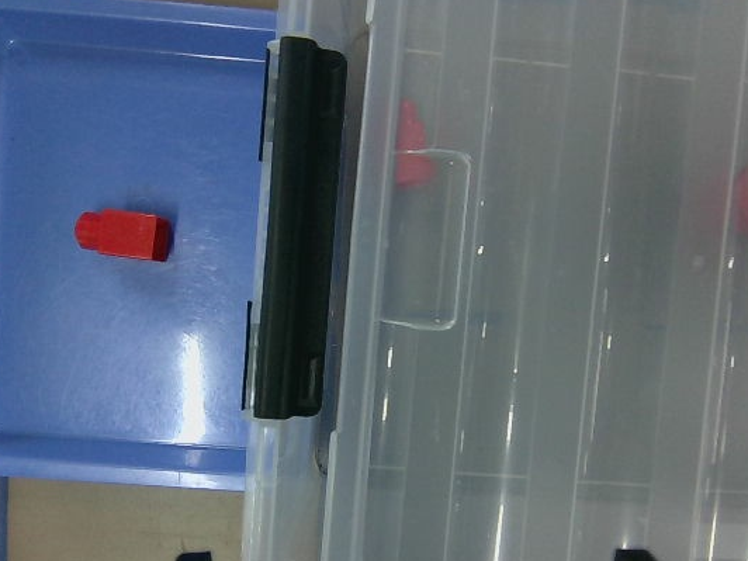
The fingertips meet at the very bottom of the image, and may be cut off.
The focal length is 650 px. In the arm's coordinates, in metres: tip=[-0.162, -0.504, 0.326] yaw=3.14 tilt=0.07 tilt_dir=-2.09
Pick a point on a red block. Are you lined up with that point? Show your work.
Red block: pixel (111, 232)
Spot straight below the gripper: (369, 378)
Offset right in the picture ≈ -0.175 m
Offset up in the picture ≈ 0.108 m
Picture right, in the arm's axes = (cos(yaw), sin(yaw)) = (cos(3.14), sin(3.14)) = (-1.000, 0.002)
Picture up, in the arm's axes = (-sin(yaw), cos(yaw)) = (-0.002, -1.000)
Move = offset right × picture right + offset up × picture up = -0.175 × (-1.000, 0.002) + 0.108 × (-0.002, -1.000) = (0.175, -0.108) m
Goal = tip + move = (-0.162, -0.504) + (0.175, -0.108) = (0.013, -0.612) m
Length of the move = √(0.175² + (-0.108)²) = 0.206 m
Lined up (within 0.02 m)? 0.206 ≥ 0.02, so no
